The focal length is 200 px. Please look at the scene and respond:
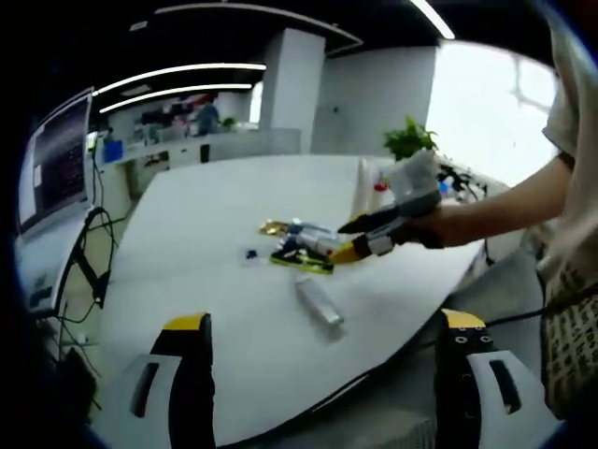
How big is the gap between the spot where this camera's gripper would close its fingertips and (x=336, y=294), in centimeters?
18.9

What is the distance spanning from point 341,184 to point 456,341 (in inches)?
30.09

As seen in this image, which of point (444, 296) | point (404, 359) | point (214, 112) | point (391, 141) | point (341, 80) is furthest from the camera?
point (214, 112)

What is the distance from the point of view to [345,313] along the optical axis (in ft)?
0.890

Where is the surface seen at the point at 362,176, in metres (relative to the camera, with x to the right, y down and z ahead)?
(0.080, -0.099, 0.352)

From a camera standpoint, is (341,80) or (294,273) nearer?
(294,273)

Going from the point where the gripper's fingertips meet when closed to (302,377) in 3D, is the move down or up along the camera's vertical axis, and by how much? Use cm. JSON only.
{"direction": "down", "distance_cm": 11.8}

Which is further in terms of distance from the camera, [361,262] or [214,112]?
[214,112]

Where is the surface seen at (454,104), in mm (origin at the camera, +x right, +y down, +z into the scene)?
(1652, -1530, 1617)

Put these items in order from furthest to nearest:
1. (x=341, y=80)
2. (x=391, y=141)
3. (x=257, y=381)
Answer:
(x=341, y=80), (x=391, y=141), (x=257, y=381)

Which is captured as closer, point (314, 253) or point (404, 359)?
point (404, 359)

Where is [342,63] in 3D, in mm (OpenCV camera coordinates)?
(418, -2934, 2552)

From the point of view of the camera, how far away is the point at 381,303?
0.292 metres

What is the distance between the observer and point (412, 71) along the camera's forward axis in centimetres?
182.2

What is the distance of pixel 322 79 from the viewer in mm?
2977

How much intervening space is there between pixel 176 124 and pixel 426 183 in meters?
5.204

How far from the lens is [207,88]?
3830mm

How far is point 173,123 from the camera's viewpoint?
3.193 metres

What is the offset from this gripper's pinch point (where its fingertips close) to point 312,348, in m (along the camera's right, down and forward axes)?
(-0.005, 0.097, 0.093)

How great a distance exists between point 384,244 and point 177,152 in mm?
2366

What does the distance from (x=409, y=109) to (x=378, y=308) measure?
2752mm

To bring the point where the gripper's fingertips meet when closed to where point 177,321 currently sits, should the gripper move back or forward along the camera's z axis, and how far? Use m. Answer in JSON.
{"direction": "back", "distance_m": 0.045}

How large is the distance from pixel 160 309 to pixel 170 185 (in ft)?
2.083

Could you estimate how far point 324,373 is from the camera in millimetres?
188

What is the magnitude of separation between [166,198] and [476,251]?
102.6 cm

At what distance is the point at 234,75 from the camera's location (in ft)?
12.847

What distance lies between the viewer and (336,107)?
2.954m
